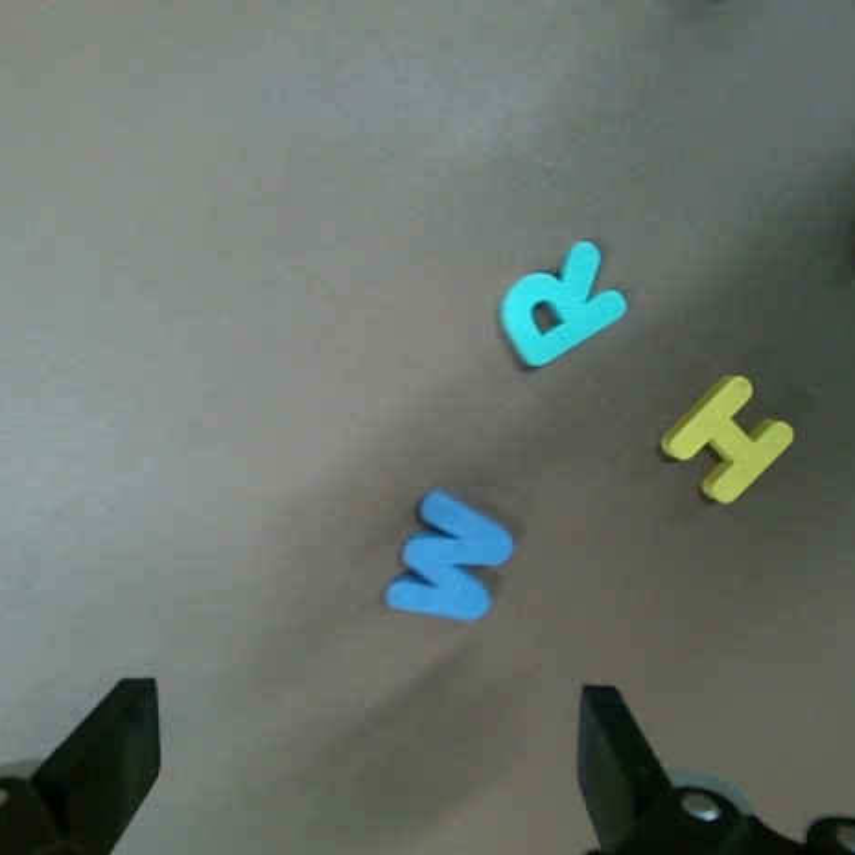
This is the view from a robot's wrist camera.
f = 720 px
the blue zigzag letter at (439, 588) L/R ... Right.
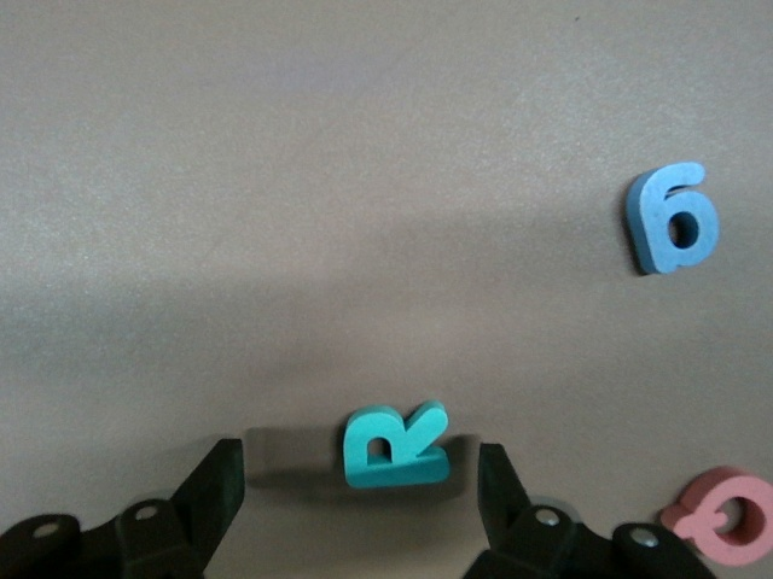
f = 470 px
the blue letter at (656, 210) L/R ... Right.
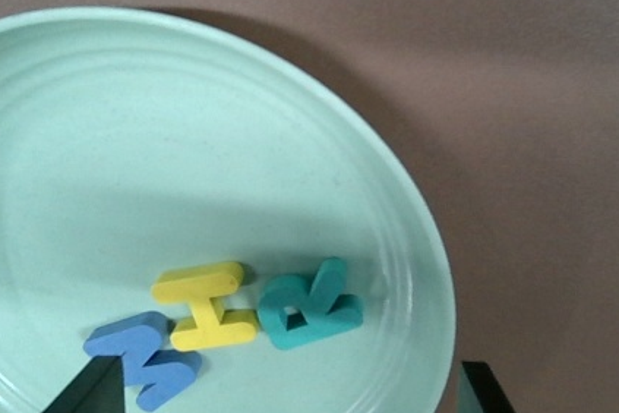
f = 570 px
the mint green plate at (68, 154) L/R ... Left.
